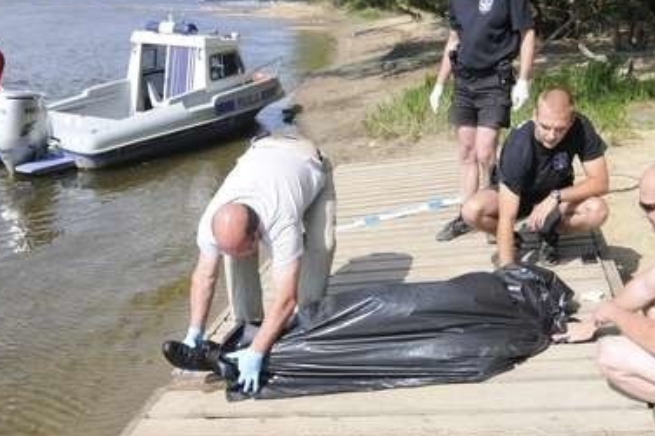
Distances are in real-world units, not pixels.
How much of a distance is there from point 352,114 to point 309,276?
9.38 m

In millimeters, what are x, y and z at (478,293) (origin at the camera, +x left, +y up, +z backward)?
(-658, -331, -3545)

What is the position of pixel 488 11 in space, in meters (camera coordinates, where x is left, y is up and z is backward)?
(-0.98, 1.26, -4.93)

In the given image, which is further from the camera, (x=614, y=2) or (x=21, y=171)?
(x=614, y=2)

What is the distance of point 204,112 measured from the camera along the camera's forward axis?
1181cm

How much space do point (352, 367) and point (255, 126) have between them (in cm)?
1025

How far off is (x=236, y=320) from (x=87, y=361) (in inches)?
66.8

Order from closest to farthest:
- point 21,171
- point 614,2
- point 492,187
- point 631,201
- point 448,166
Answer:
1. point 492,187
2. point 631,201
3. point 448,166
4. point 21,171
5. point 614,2

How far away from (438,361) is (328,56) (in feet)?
79.2

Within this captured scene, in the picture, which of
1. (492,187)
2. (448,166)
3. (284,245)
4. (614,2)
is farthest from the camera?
(614,2)

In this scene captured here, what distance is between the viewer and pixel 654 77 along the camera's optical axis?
10.5 meters

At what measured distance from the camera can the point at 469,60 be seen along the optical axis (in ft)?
16.4

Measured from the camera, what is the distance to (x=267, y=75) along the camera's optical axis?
44.4 ft

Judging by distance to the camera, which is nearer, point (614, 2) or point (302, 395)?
point (302, 395)

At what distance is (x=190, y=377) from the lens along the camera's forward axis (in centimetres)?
381

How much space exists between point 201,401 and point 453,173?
13.0ft

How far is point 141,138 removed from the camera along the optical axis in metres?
10.9

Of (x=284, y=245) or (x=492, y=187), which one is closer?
(x=284, y=245)

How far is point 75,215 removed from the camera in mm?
9045

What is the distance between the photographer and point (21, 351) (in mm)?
5503

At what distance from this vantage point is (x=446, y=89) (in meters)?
10.5

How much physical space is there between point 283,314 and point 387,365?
503 millimetres

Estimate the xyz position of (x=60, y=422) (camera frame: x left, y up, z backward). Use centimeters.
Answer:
(149, -114, -457)
